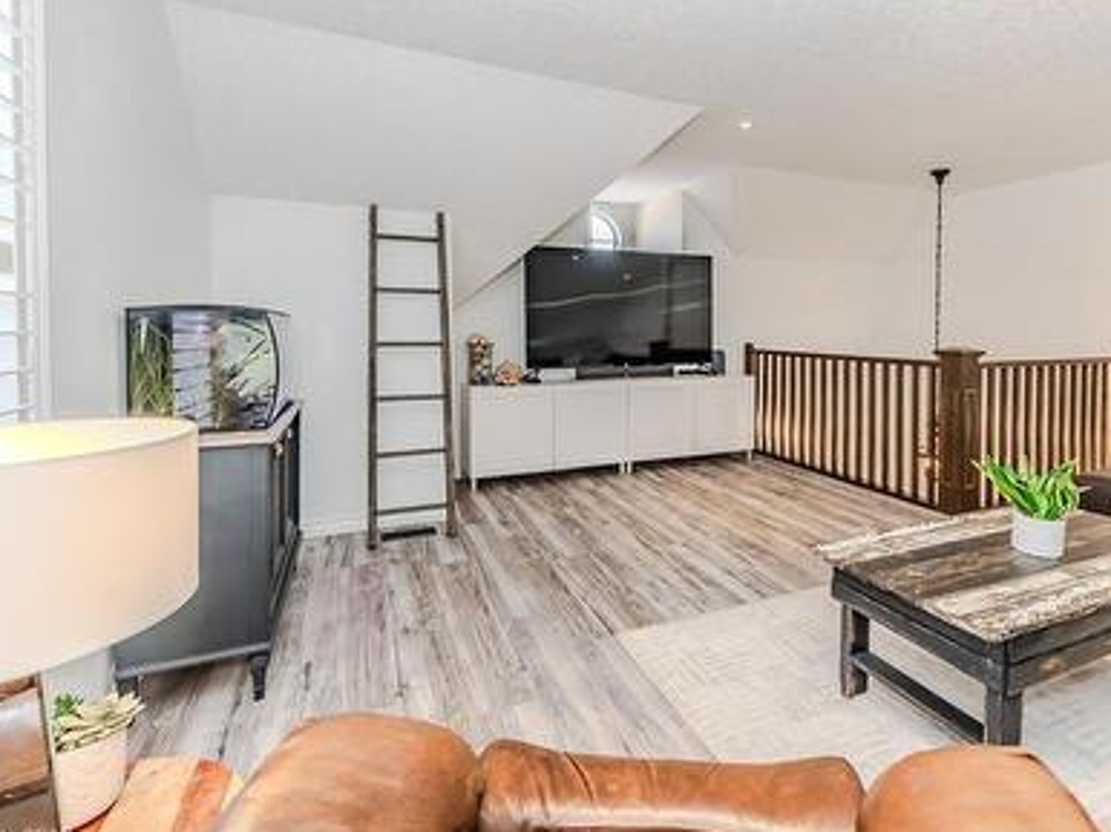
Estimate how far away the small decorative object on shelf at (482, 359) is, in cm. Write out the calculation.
Opposite edges: (480, 335), (481, 385)
Real span ≈ 38.0 cm
Span in the image = √((481 - 480)² + (385 - 335)²) = 50 px
Focal length ≈ 620 px
Depth = focal length × real span / span in the image = 620 × 38.0 / 50 = 471.2 cm
